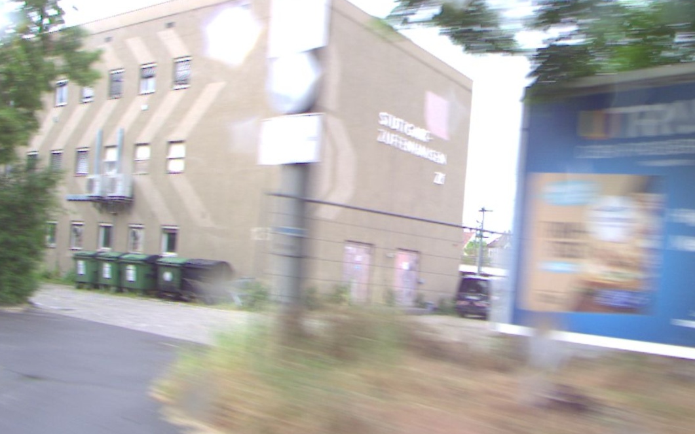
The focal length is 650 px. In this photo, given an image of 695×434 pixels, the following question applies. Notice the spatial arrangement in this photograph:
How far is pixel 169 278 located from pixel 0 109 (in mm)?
9460

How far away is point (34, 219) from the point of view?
15.4 meters

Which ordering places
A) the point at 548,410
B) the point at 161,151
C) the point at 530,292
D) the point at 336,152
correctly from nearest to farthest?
the point at 548,410 < the point at 530,292 < the point at 336,152 < the point at 161,151

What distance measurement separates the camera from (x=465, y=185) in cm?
3053

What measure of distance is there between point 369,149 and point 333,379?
19.8 metres

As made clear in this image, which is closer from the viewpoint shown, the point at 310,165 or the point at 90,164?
the point at 310,165

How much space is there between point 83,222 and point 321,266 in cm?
1175

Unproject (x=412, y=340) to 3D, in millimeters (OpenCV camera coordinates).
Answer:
(712, 1292, 6940)

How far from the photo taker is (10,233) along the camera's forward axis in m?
14.9

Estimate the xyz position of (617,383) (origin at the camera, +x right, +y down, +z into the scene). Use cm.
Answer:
(277, 163, 625)

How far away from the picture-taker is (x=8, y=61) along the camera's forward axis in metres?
15.5

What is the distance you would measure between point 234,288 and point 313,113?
53.4 feet

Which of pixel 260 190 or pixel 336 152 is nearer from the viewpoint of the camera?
pixel 260 190

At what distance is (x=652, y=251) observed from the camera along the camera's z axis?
6.30 metres

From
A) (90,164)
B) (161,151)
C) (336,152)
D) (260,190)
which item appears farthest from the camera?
(90,164)

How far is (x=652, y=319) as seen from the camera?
244 inches

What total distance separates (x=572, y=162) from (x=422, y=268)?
21.0 m

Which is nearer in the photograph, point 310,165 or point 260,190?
point 310,165

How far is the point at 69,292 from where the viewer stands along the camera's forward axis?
75.8ft

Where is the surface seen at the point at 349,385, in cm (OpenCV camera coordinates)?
(2, 142, 557)

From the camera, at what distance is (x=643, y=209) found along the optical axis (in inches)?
253

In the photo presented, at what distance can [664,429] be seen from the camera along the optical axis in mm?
4582

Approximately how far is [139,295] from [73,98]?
1123 cm
